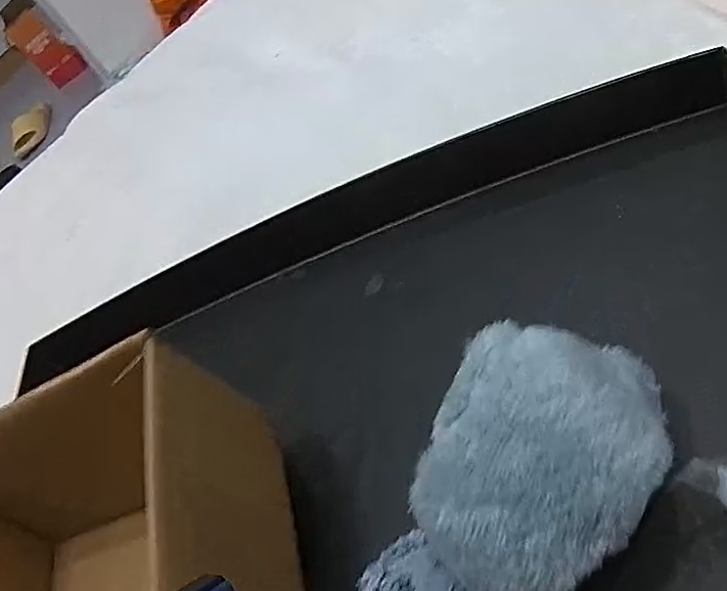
From where the picture was taken, point 317,91 is about 46.3 centimetres away.
The estimated depth of point 566,515 from the camera is 17.6 centimetres.
Of point 137,345 and point 69,486, the more remote from the camera is point 69,486.
The depth at point 330,16 is 51.3 centimetres.
